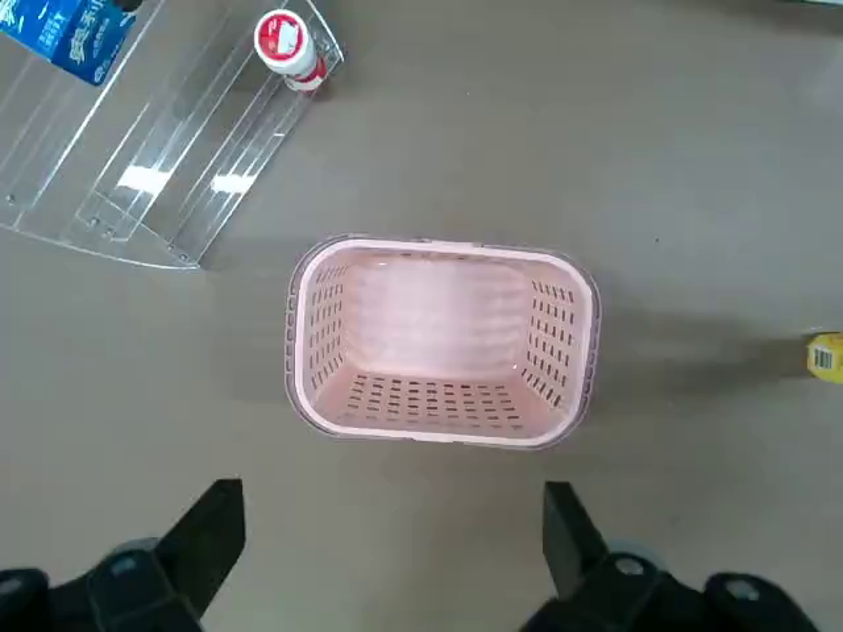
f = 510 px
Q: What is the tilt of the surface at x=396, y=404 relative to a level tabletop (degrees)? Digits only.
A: 85
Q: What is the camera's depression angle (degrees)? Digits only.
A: 82
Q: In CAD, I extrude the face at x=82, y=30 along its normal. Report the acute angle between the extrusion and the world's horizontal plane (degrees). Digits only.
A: 6
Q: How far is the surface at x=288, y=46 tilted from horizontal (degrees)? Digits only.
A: 4
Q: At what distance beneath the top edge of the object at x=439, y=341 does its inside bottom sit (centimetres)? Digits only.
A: 17.1
